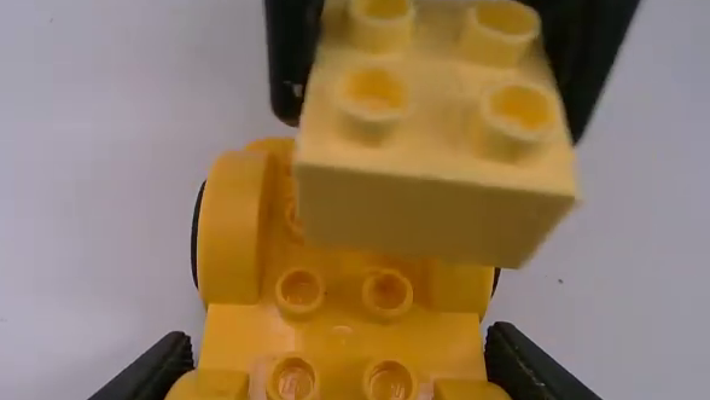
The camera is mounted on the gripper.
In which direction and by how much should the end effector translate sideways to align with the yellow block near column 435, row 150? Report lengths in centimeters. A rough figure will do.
1 cm right, more or less.
